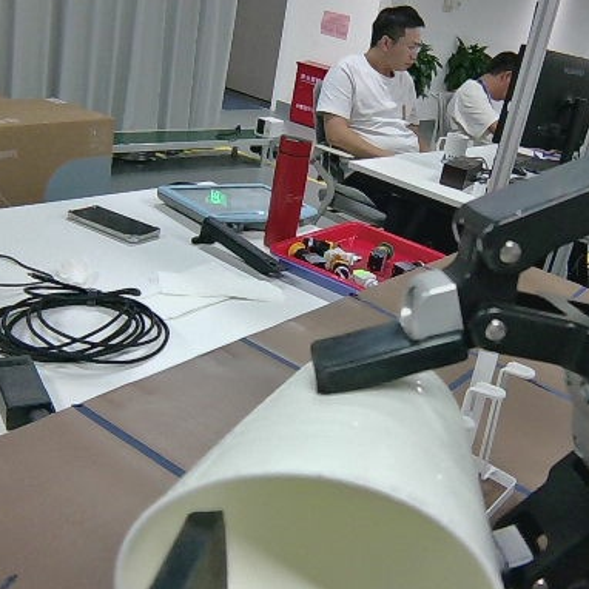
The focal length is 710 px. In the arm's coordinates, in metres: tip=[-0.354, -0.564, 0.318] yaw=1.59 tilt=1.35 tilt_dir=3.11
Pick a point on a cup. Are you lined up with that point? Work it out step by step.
Cup: pixel (323, 517)
Where the gripper would land, going straight down: (429, 530)
Offset right in the image ≈ -0.022 m
Offset up in the image ≈ 0.017 m
Image right, in the arm's axes = (cos(yaw), sin(yaw)) = (cos(1.59), sin(1.59)) = (-0.019, 1.000)
Image up, in the arm's axes = (-sin(yaw), cos(yaw)) = (-1.000, -0.019)
Move = offset right * image right + offset up * image up = -0.022 * (-0.019, 1.000) + 0.017 * (-1.000, -0.019) = (-0.017, -0.022) m
Goal = tip + move = (-0.354, -0.564) + (-0.017, -0.022) = (-0.371, -0.586) m
Length of the move = sqrt((-0.017)^2 + (-0.022)^2) = 0.028 m
Lined up (within 0.02 m)? 0.028 >= 0.02, so no
